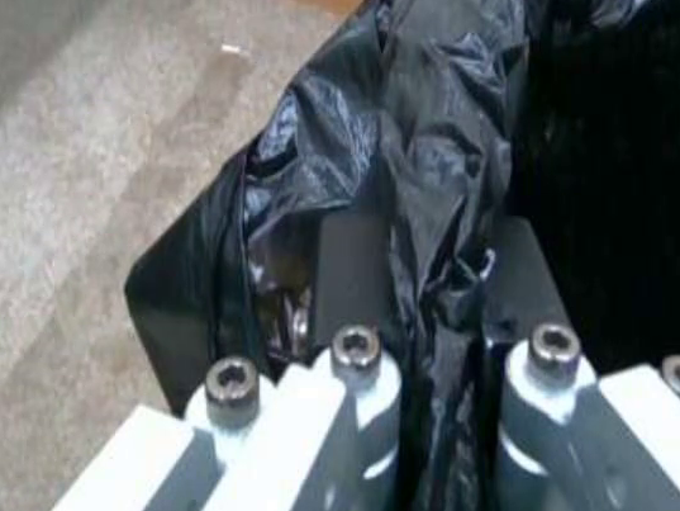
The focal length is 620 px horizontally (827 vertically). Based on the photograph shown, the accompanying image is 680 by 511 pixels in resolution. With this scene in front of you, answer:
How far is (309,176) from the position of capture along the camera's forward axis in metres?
0.135

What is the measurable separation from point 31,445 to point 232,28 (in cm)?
45.2

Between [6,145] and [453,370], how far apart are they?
1.964ft

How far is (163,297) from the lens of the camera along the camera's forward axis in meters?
0.162

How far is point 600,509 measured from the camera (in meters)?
0.085

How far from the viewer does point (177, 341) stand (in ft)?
0.535

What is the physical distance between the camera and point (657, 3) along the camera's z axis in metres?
0.159

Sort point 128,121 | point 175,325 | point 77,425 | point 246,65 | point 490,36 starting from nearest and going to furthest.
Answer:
point 490,36
point 175,325
point 77,425
point 128,121
point 246,65

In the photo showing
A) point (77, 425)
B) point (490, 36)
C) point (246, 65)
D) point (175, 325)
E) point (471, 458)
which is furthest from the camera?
point (246, 65)

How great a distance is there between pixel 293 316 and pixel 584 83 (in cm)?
9.8

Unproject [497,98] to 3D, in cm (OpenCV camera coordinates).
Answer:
(3.2, -2.4, 12.2)

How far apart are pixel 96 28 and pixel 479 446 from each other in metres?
0.718

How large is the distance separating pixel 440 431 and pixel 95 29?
2.354ft

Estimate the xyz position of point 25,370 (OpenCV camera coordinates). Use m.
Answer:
(-0.232, 0.063, 0.466)

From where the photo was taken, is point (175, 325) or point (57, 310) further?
point (57, 310)

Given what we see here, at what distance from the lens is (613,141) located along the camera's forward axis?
0.184 m

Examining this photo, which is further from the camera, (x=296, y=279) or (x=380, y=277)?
(x=296, y=279)

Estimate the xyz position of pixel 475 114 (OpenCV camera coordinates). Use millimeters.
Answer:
(27, -21, 120)

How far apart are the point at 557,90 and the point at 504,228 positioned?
6.2 cm

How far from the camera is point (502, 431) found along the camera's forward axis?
100mm

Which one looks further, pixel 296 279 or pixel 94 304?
pixel 94 304

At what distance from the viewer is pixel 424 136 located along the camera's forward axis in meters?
0.119

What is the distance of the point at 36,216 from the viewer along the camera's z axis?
548mm
